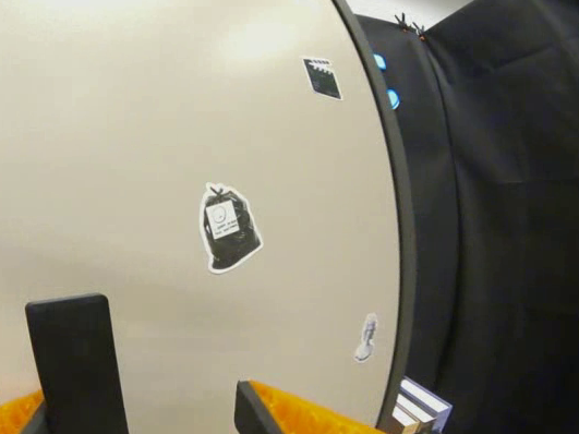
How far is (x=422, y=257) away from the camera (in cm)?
102.7

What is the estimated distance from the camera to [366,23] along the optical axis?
1.103 m

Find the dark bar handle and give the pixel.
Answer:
(81,399)

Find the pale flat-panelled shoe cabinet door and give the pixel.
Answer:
(185, 158)

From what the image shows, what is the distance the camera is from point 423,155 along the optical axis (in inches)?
42.14

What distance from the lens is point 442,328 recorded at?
1.047m

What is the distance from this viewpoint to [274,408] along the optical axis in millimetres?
121

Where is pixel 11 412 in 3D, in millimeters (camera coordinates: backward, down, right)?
(-83, 86, -95)

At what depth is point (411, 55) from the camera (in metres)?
1.147

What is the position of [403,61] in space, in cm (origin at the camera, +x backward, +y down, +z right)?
(-112.0, -60.9, 46.3)

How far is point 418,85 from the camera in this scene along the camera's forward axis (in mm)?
1119

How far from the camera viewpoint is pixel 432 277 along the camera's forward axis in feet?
3.408
